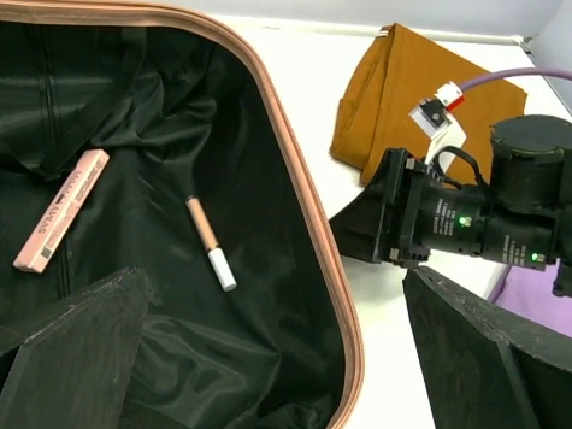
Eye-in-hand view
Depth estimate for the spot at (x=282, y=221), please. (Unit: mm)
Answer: 409
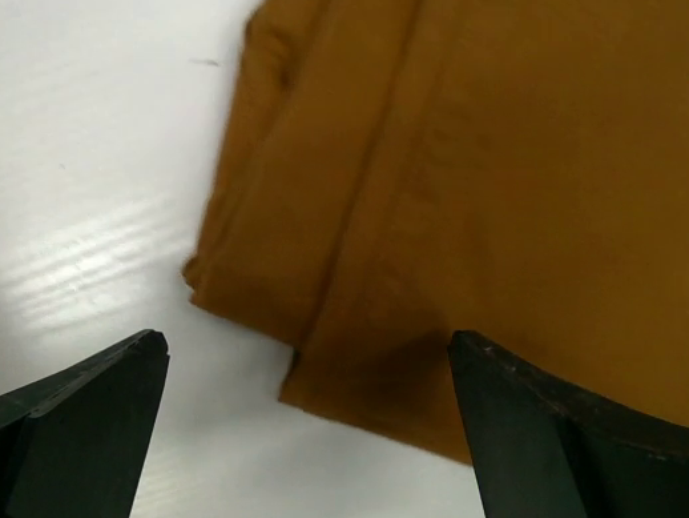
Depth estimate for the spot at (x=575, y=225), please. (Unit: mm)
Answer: 176
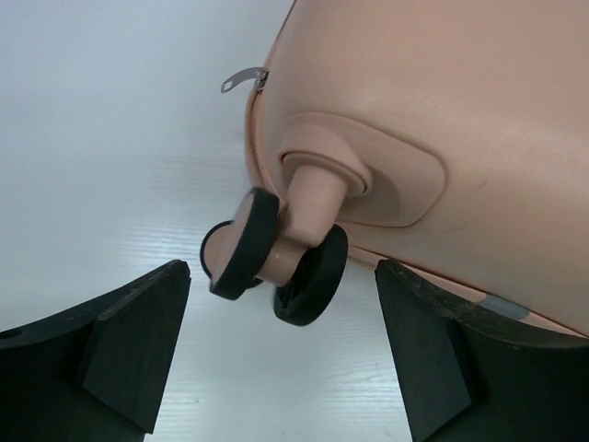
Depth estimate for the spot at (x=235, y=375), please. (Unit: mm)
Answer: 322
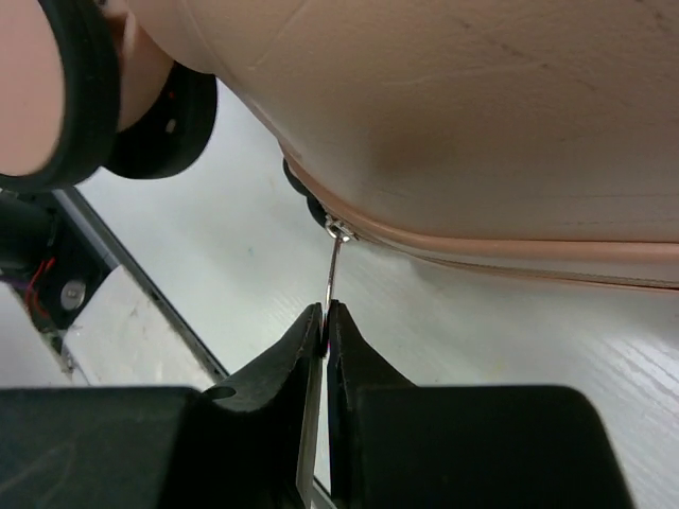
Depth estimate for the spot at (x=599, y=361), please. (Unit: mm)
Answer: 206
